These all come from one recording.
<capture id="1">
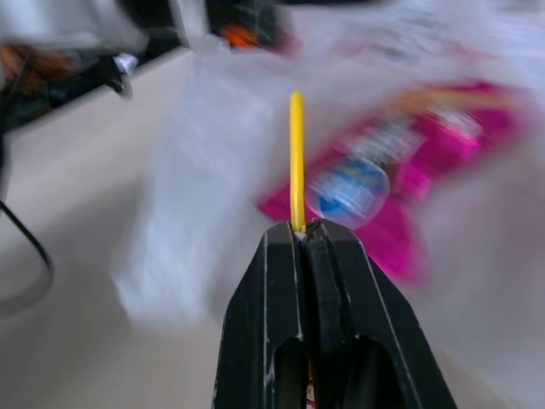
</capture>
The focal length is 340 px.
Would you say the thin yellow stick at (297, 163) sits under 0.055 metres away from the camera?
No.
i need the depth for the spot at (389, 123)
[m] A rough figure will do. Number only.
0.21
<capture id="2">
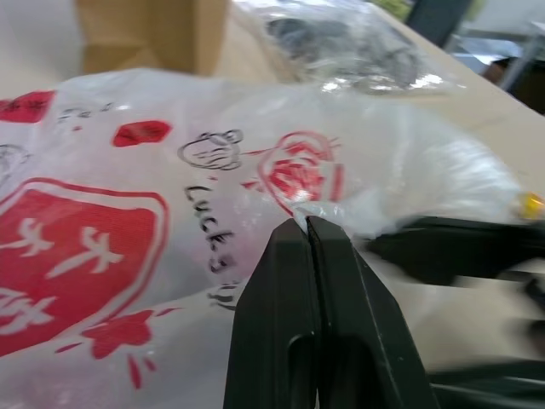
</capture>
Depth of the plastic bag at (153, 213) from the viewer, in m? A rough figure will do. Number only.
0.14
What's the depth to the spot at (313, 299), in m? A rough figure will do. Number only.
0.06
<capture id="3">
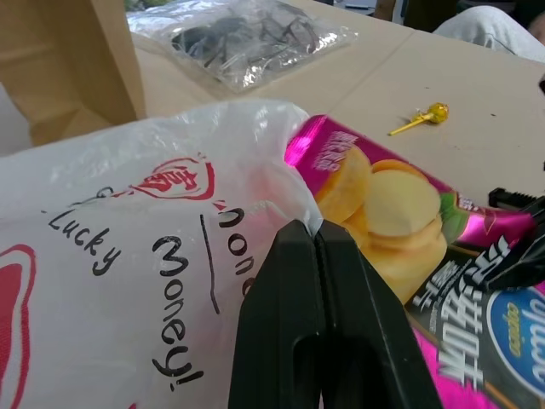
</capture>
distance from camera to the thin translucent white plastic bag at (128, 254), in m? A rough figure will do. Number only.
0.11
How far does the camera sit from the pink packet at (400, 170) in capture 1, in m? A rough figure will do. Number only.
0.19
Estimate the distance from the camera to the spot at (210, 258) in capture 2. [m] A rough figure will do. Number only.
0.13
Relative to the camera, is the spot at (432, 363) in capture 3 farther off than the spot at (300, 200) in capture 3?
Yes.
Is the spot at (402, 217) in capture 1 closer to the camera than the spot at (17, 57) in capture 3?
Yes.
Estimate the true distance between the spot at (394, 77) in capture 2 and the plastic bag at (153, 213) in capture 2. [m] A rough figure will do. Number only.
0.39
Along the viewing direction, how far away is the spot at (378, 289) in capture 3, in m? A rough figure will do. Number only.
0.07
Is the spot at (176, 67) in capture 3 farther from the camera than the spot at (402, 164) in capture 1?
Yes.
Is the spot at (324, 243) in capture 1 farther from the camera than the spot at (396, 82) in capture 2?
No.
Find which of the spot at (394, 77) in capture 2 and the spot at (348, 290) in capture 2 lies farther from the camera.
spot at (394, 77) in capture 2
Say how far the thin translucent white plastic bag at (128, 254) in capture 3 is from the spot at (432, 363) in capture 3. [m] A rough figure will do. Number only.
0.17
